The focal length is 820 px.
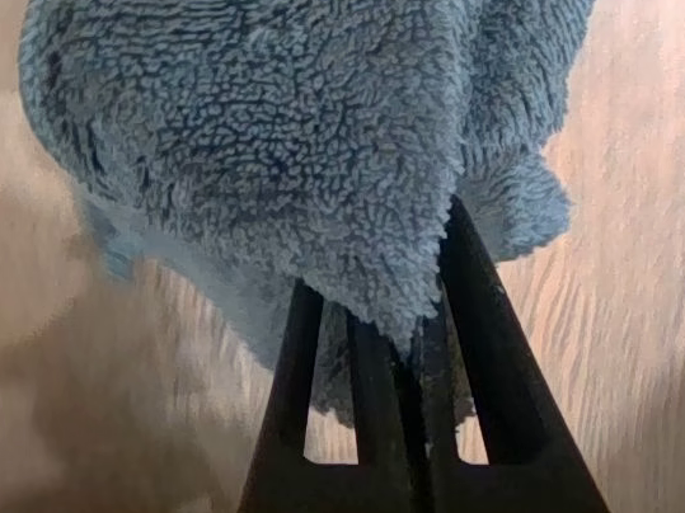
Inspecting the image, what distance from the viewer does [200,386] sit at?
48.5cm

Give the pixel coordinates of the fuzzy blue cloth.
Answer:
(318, 33)

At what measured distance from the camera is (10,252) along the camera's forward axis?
0.420 meters

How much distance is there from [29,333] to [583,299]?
32.4cm

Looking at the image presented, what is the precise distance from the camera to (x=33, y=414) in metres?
0.475

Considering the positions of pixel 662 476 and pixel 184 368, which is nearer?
pixel 184 368

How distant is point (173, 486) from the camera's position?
0.521 metres

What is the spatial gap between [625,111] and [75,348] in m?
0.330

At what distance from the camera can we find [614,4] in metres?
0.411

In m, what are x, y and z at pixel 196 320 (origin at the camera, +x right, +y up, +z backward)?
(-0.084, -0.035, -0.460)

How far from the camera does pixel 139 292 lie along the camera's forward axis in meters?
0.445

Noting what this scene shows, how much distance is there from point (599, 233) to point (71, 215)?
295mm

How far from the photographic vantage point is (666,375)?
1.786ft

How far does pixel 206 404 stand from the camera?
0.492 m

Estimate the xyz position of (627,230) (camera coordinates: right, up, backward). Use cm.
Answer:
(16.4, 1.6, -48.1)

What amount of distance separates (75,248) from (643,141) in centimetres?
31.3
